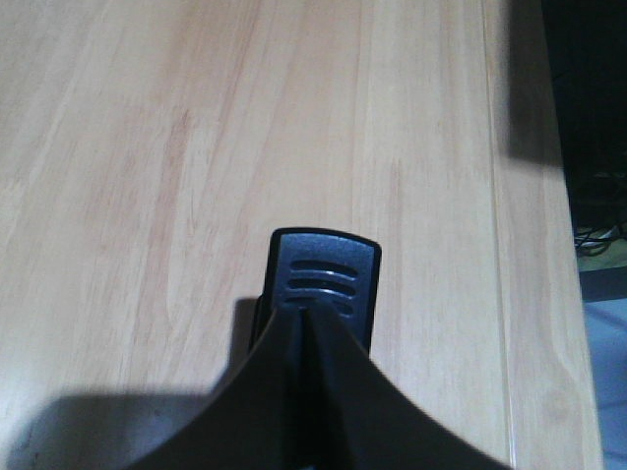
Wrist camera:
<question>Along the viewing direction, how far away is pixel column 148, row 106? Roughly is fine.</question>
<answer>0.26m</answer>
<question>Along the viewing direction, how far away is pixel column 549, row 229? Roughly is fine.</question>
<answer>0.25m</answer>
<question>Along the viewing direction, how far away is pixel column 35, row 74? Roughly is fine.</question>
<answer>0.26m</answer>
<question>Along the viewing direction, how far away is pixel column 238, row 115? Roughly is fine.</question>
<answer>0.26m</answer>
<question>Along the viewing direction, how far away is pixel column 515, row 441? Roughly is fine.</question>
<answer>0.21m</answer>
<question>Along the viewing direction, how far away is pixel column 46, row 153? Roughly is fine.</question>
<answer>0.24m</answer>
